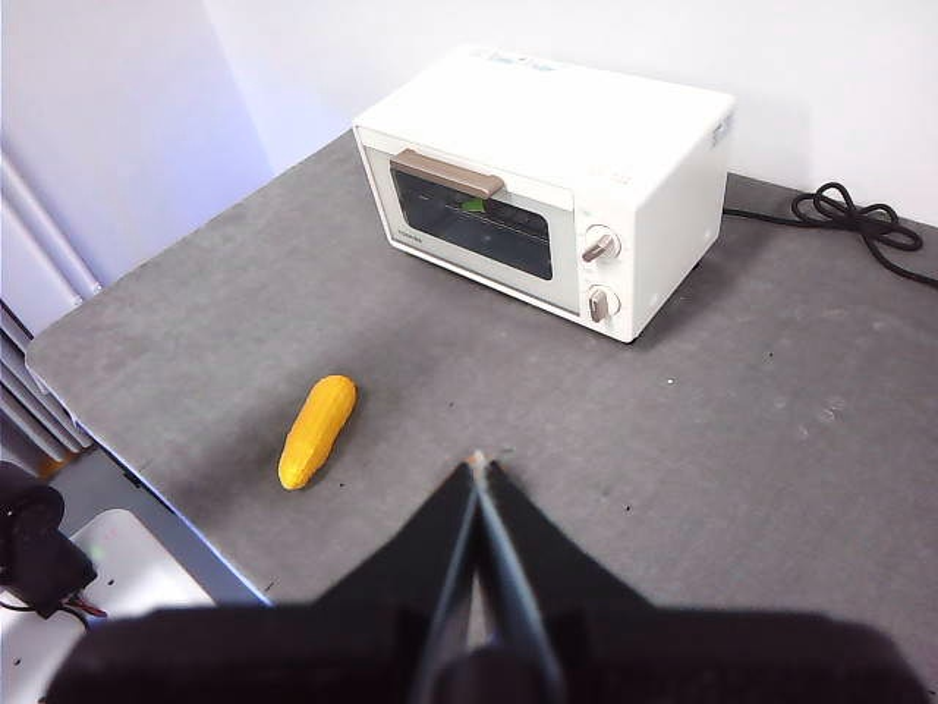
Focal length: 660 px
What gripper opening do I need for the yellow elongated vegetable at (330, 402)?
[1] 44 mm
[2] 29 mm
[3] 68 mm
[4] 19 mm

1

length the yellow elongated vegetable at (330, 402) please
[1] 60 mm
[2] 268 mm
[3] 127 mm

3

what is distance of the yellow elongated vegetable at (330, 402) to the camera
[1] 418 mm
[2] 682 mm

2

